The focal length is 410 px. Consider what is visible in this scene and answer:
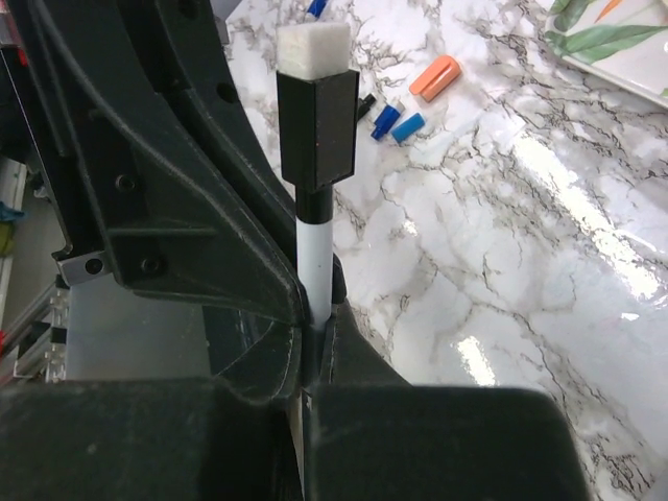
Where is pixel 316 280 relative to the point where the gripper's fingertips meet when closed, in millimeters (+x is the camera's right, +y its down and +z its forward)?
(1, -12, -40)

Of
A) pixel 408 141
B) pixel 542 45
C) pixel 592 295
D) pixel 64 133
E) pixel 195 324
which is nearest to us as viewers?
pixel 64 133

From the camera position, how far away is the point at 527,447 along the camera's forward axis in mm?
30

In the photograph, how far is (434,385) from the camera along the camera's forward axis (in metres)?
0.034

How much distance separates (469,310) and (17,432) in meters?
0.298

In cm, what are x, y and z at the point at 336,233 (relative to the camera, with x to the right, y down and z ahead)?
(0.0, -1.9, 40.4)

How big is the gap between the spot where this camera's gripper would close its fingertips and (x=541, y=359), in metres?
0.186

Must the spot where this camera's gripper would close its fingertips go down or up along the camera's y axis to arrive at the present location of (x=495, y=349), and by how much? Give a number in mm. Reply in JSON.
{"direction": "down", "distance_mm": 47}

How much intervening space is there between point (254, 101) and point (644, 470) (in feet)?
1.822

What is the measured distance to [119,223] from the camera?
0.138 m

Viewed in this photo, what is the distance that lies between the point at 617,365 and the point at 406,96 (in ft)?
0.941

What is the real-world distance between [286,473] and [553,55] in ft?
1.180

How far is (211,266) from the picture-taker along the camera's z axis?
0.127 meters

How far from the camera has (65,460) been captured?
0.099 ft

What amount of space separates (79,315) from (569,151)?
2.574ft

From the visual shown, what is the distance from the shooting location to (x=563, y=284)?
0.877 ft

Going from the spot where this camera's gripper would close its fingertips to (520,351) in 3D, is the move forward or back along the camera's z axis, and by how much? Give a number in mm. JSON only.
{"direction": "forward", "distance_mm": 123}

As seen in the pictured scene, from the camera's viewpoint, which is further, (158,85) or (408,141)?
(408,141)

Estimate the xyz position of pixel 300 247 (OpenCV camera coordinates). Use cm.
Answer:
(-1.0, -0.1, 10.7)

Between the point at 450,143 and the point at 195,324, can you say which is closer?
the point at 450,143

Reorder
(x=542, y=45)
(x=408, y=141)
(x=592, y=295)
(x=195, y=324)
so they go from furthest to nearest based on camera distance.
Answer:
(x=195, y=324), (x=408, y=141), (x=542, y=45), (x=592, y=295)

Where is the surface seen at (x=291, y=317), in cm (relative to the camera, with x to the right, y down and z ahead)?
(-1.2, 1.8, 11.1)

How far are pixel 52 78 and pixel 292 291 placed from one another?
0.097 metres

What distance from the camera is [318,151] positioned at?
8.8 centimetres

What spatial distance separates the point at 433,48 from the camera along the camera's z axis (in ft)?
1.287

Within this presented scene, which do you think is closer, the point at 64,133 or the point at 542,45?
the point at 64,133

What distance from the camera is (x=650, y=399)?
224mm
